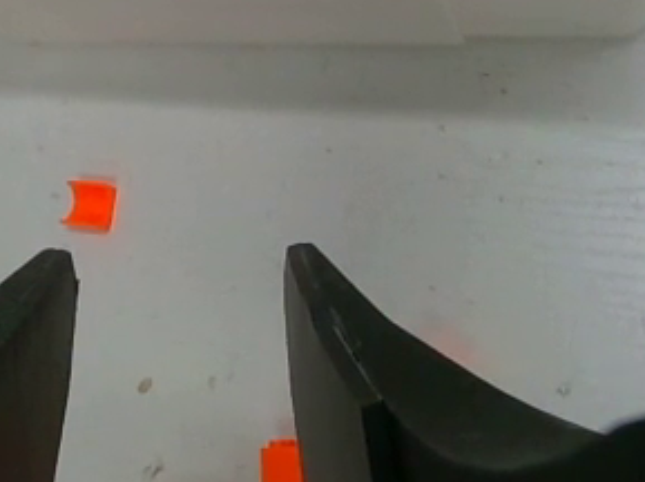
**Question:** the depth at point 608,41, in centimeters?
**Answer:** 26.3 cm

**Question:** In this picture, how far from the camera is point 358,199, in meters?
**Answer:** 0.279 m

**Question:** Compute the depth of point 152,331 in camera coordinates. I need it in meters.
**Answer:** 0.295 m

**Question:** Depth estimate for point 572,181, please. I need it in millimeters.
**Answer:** 260 mm

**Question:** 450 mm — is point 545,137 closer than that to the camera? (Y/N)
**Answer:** Y

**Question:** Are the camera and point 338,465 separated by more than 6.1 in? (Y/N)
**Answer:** N

